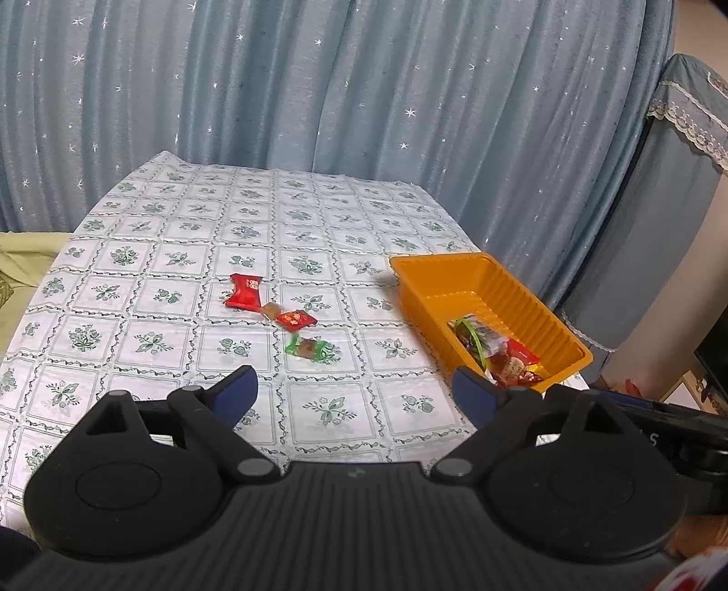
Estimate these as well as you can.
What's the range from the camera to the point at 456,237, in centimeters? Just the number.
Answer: 74.0
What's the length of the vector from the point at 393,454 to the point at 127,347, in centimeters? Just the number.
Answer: 32.5
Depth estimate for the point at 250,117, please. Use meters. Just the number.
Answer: 0.846
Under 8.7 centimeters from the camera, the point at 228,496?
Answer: yes
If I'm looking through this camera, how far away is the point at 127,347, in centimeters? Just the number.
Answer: 33.5
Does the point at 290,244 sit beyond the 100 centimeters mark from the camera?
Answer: no
